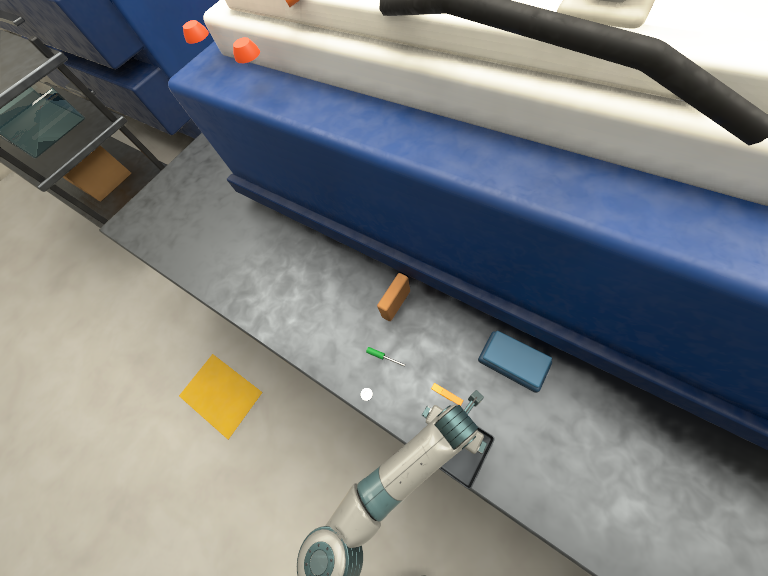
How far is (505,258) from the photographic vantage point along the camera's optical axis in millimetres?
792

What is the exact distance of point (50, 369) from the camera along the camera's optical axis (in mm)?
2200

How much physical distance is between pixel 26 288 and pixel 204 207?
2262mm

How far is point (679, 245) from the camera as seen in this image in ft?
1.819

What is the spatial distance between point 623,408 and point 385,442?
1128 mm

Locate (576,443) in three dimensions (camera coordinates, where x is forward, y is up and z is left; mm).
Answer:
(895, -426, -527)

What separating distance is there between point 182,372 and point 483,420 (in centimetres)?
190.2

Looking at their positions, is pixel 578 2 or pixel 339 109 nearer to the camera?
pixel 578 2

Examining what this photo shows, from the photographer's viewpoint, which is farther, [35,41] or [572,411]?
[35,41]

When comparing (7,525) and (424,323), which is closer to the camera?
(424,323)

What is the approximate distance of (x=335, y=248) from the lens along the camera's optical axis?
1.295 metres

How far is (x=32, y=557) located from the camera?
171.6 centimetres

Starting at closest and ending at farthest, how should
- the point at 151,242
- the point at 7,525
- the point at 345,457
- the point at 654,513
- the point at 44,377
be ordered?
the point at 654,513 → the point at 151,242 → the point at 345,457 → the point at 7,525 → the point at 44,377

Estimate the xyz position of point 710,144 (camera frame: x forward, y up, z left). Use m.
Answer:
(0.532, 0.234, -0.532)

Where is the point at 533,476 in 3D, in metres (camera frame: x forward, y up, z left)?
(0.877, -0.506, -0.402)

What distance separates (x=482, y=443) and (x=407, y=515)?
106.4cm

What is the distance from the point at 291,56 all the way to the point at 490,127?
58.1 cm

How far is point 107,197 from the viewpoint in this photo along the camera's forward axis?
221.2 cm

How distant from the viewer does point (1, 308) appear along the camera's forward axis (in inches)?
98.56

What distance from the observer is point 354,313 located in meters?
1.162

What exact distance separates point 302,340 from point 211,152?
1.181 m

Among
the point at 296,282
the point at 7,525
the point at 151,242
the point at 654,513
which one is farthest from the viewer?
the point at 7,525

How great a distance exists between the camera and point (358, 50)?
30.14 inches
